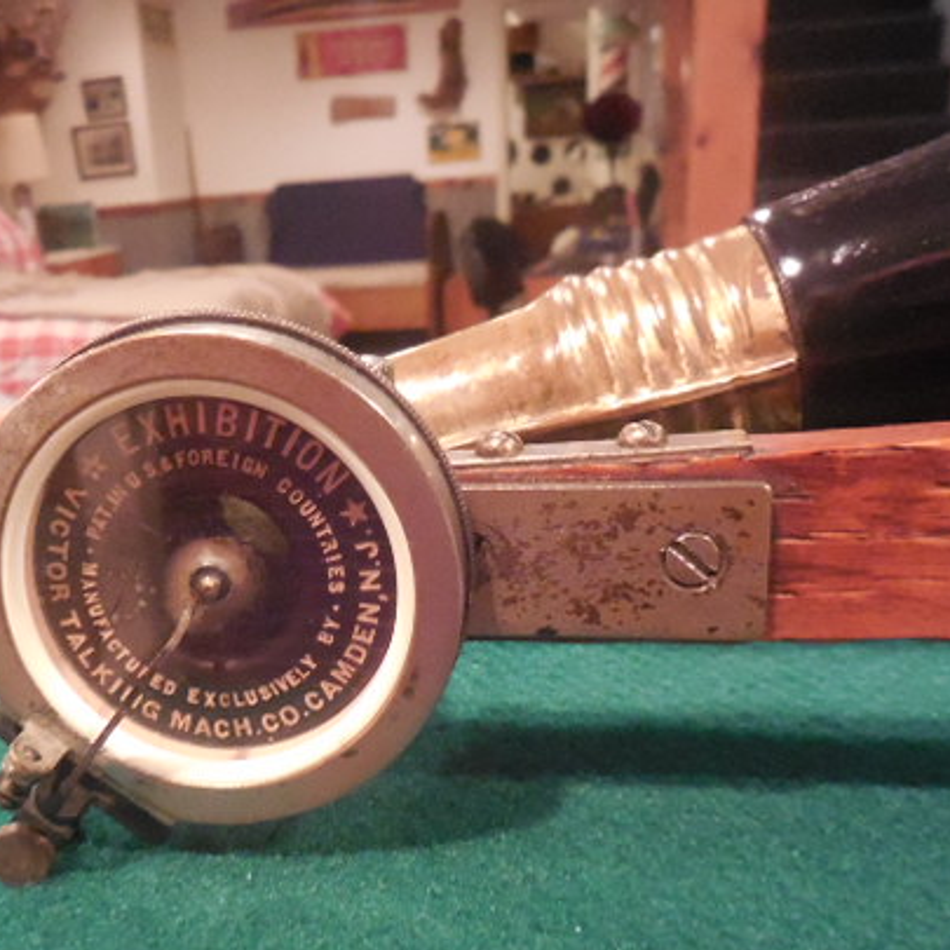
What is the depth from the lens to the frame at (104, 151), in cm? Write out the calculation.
Opposite edges: (72, 150), (134, 150)
True size across the line of sight: about 37.9 cm
Size in the image = 134 - 72 = 62 px
Focal length: about 1080 px
Depth = focal length * true size / size in the image = 1080 * 37.9 / 62 = 660.2 cm
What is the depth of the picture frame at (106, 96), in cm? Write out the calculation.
Opposite edges: (81, 99), (127, 99)
True size across the line of sight: about 27.6 cm
Size in the image = 127 - 81 = 46 px
Depth = focal length * true size / size in the image = 1080 * 27.6 / 46 = 648.0 cm
